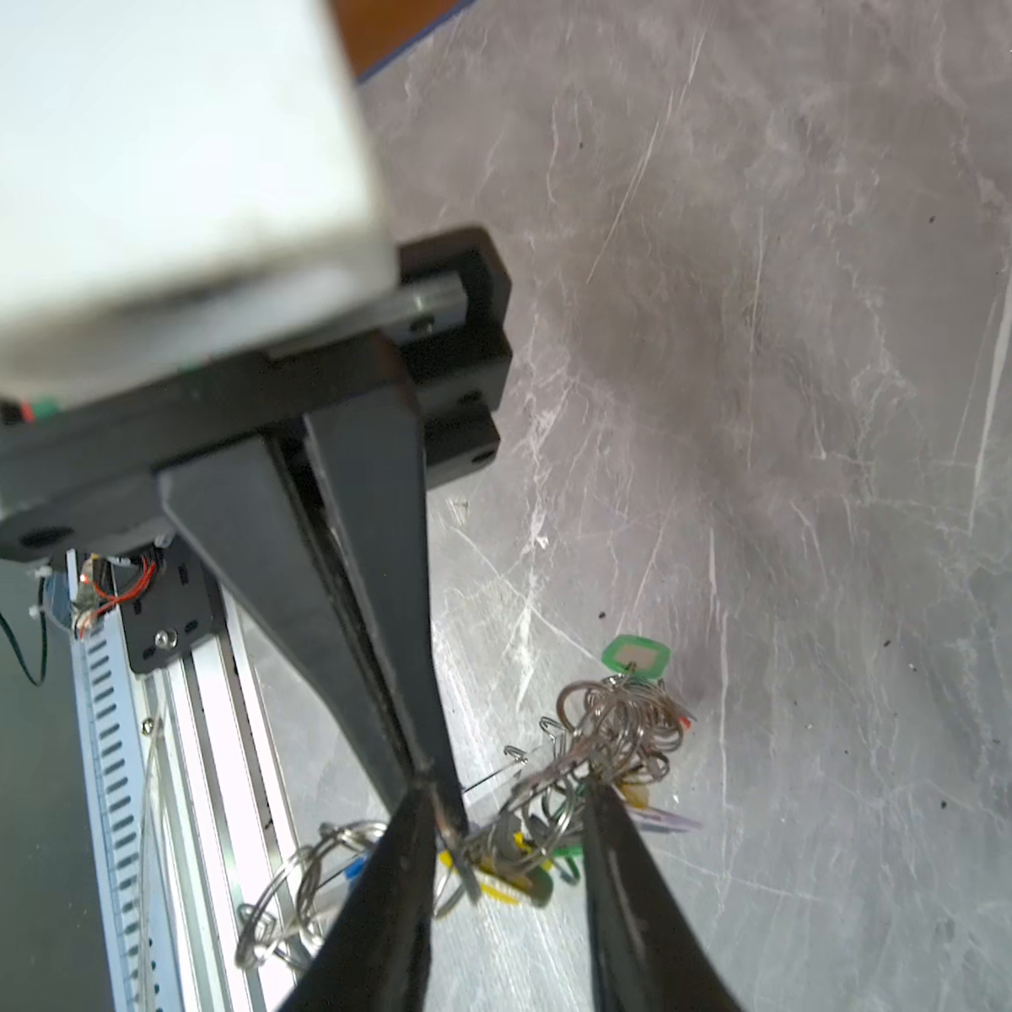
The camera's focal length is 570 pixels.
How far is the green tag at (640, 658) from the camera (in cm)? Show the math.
Actual size ≈ 3.1 cm
Opposite edges: (606, 647), (666, 668)
Size in pixels = √((666 - 606)² + (668 - 647)²) = 64 px
Depth = focal length · actual size / size in pixels = 570 · 3.1 / 64 = 27.6 cm
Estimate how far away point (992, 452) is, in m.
0.273
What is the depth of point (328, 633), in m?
0.099
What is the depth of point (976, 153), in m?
0.312
